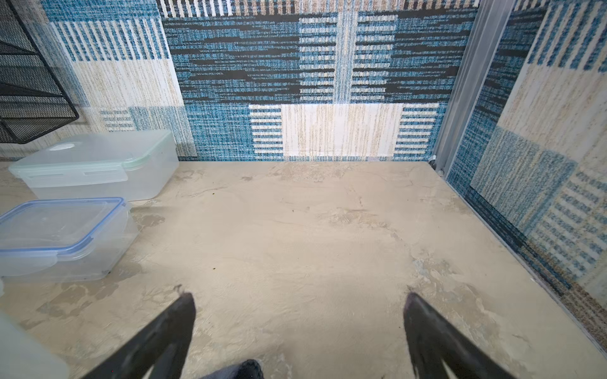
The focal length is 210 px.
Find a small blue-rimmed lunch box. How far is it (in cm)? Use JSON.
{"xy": [66, 240], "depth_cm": 22.0}
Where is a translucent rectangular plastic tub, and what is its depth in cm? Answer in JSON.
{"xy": [117, 163], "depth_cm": 32.2}
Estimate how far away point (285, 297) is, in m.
0.228
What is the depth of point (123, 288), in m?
0.240
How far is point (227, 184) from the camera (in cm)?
40.5
